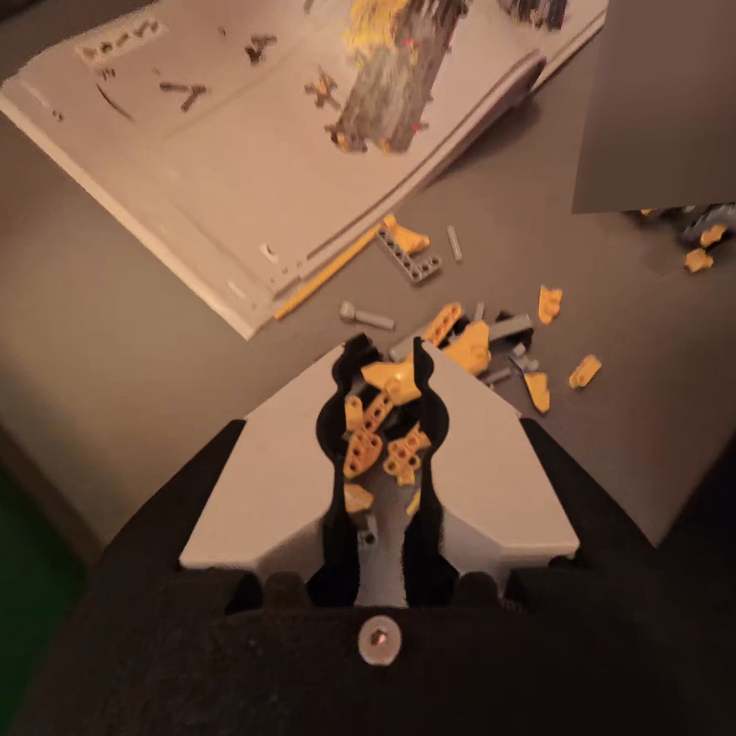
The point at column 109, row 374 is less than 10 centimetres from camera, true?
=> no
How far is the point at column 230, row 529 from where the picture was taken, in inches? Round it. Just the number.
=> 3
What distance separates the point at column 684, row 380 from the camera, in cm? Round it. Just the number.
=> 24
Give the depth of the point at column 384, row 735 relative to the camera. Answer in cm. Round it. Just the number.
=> 4
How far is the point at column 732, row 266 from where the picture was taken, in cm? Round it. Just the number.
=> 27
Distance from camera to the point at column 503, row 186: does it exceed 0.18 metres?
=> yes
